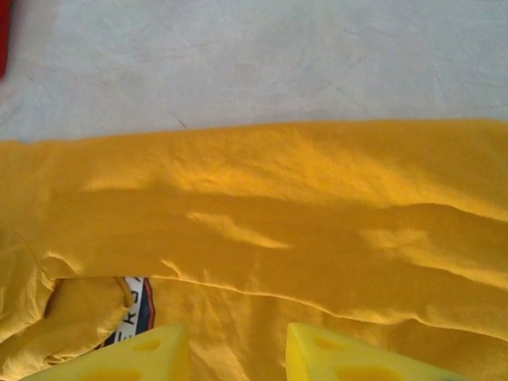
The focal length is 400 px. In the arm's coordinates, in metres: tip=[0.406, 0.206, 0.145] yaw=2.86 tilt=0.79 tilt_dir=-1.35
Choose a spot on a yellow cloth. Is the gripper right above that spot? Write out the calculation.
Yellow cloth: at (403, 236)
Going straight down, the gripper lands at: (342, 309)
Error right in the picture ≈ 0.032 m
Error up in the picture ≈ 0.035 m
Picture right, in the arm's axes = (cos(yaw), sin(yaw)) = (cos(2.86), sin(2.86)) = (-0.961, 0.278)
Picture up, in the arm's axes = (-sin(yaw), cos(yaw)) = (-0.278, -0.961)
Move = error right × picture right + error up × picture up = 0.032 × (-0.961, 0.278) + 0.035 × (-0.278, -0.961) = (-0.040, -0.025) m
Goal = tip + move = (0.406, 0.206) + (-0.040, -0.025) = (0.366, 0.181) m
Distance to move = √((-0.040)² + (-0.025)²) = 0.047 m
Lined up (within 0.02 m)? 0.047 ≥ 0.02, so no
